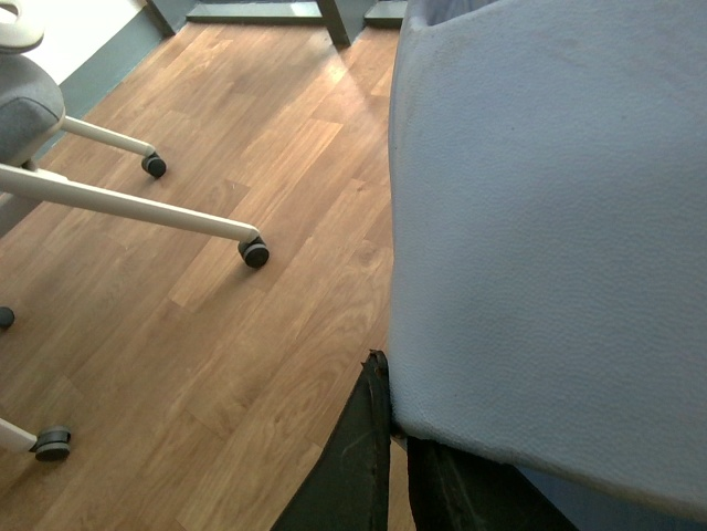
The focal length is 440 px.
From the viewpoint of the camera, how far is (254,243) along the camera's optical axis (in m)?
0.809

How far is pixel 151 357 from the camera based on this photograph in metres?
0.830

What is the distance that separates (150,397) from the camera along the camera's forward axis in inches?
30.73

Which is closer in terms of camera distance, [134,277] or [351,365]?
[351,365]

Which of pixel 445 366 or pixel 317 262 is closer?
pixel 445 366

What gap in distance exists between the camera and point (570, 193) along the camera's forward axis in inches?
2.44

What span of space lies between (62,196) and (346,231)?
450 mm

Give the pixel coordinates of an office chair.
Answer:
[145, 205]

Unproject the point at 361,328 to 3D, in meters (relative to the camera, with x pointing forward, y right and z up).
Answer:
(0.710, 0.014, -0.091)

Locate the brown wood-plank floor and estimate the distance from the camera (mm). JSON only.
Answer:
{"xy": [243, 332], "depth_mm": 787}

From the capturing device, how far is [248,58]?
131.1 cm

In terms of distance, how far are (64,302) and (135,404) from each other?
0.402 m

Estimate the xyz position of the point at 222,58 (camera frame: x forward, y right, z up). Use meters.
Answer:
(1.373, -0.409, 0.668)

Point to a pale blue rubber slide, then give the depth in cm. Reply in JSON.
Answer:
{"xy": [554, 221], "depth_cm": 6.3}

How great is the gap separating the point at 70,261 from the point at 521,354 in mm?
1264

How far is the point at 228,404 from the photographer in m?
0.717

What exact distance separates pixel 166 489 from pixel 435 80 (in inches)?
29.95

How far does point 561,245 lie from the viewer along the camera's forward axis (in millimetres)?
62

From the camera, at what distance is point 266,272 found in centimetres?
84.2
